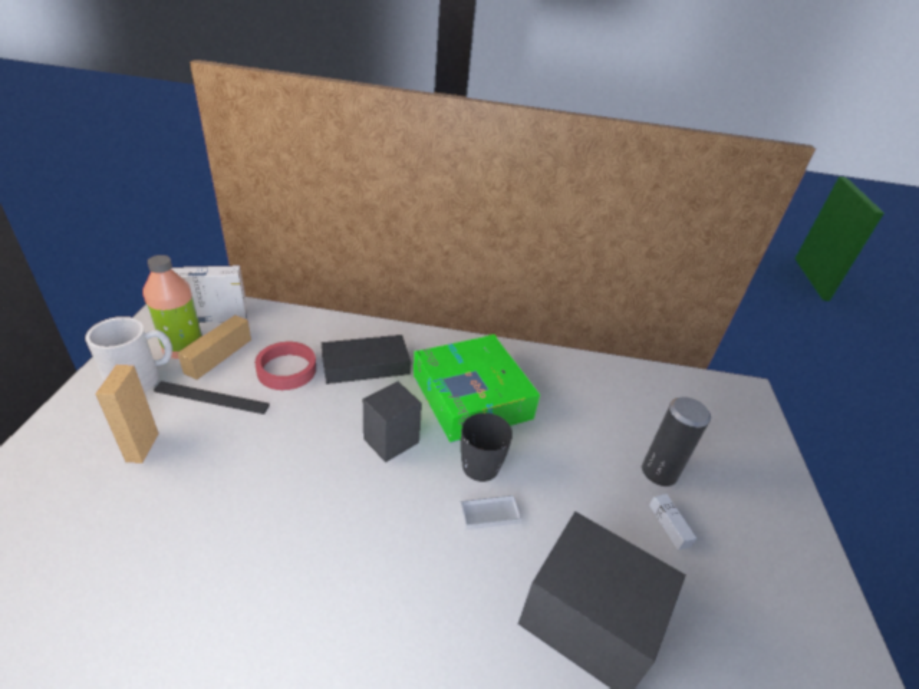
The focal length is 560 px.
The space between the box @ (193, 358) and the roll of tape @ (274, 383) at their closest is 2 inches.
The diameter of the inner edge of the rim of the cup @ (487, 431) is 3 inches.
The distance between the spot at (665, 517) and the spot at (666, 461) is 3 inches.
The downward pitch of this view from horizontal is 39°.
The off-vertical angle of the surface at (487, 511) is 90°.
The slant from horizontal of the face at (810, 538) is 0°.
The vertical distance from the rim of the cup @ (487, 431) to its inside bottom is 3 inches.
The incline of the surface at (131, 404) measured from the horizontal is 90°.
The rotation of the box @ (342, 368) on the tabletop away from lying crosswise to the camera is 16°.
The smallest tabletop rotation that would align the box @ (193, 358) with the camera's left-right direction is 63°.
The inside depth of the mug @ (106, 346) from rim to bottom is 3 inches.
